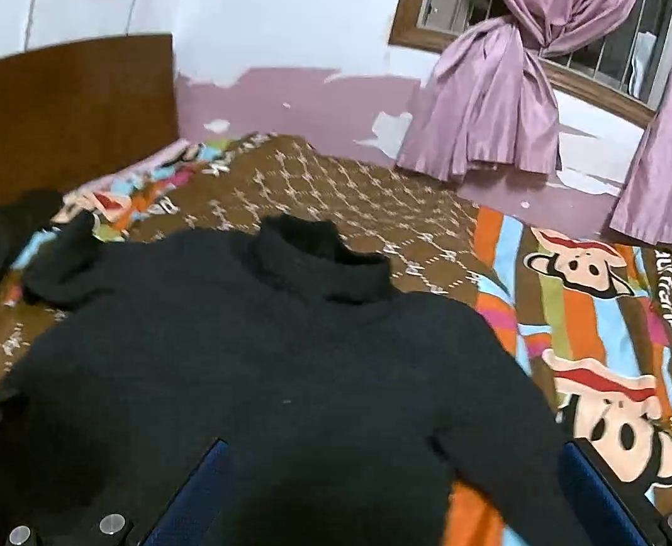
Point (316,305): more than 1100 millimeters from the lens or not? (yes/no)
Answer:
No.
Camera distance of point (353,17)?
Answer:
Approx. 1116 millimeters.
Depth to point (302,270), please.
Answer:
Approx. 601 millimeters.
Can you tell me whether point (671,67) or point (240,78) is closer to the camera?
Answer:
Point (671,67).
